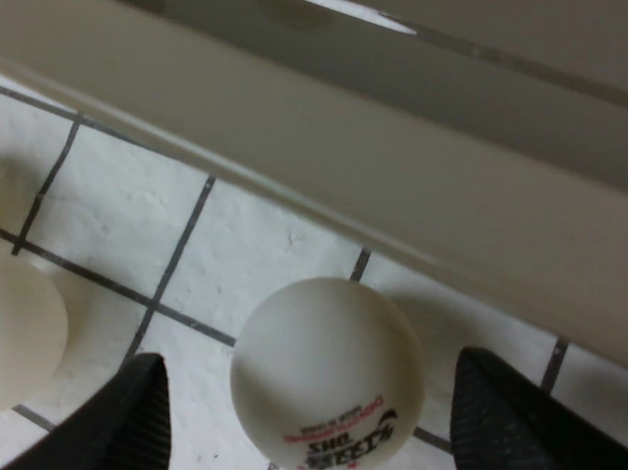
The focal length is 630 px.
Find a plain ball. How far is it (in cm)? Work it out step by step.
Location: (328, 363)
Opposite edges: (231, 375), (422, 375)
Apparent span = 422 − 231 = 191 px
Actual span ≈ 3.6 cm
Depth = focal length × actual span / apparent span = 630 × 3.6 / 191 = 11.9 cm
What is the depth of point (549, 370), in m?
0.139
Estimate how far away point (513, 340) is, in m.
0.142
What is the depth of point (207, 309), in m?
0.163
